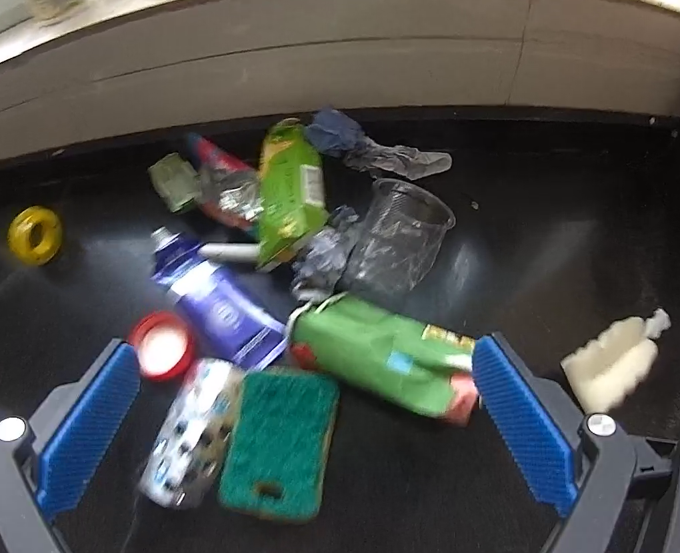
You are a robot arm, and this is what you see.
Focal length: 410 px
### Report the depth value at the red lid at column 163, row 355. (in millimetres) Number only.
292

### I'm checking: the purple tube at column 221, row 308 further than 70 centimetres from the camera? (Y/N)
N

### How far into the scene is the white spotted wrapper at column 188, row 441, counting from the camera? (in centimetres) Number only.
24.8

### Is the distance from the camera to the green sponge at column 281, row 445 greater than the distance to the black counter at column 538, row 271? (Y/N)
N

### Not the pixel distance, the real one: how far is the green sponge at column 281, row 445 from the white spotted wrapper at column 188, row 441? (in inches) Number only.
2.6

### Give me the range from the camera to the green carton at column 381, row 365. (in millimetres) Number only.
238

